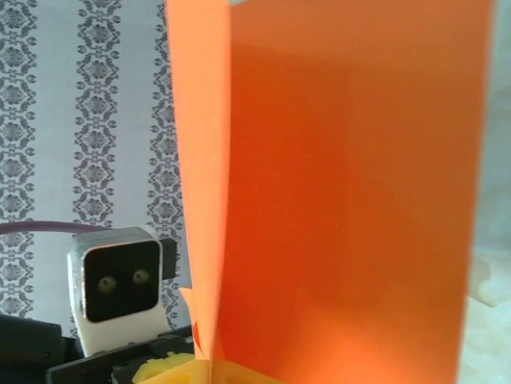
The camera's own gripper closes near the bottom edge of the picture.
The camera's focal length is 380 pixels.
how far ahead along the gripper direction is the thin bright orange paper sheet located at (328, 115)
0.119 m from the fingertips.
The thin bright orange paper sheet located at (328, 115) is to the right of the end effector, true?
Yes.
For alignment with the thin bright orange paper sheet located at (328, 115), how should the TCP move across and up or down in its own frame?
Move the gripper 0.058 m to the right and 0.045 m up.
